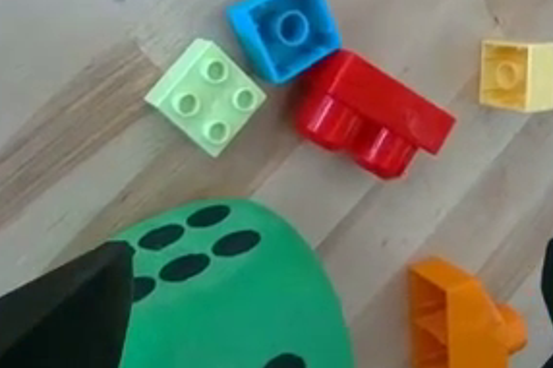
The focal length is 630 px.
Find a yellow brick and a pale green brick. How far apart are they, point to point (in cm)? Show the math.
Yellow brick: at (519, 74), depth ≈ 29.5 cm
Pale green brick: at (207, 93), depth ≈ 23.3 cm
Gap across the image ≈ 14.0 cm
Depth gap = 29.5 − 23.3 = 6.2 cm
Total distance = √(gap across the image² + depth gap²) = √(14.0² + 6.2²) = 15.3 cm
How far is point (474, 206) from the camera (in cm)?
33.1
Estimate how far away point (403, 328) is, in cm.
32.7
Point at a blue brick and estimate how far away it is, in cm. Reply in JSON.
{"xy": [285, 26], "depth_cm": 24.6}
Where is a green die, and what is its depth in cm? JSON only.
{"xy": [223, 343], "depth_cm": 19.1}
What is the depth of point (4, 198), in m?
0.23
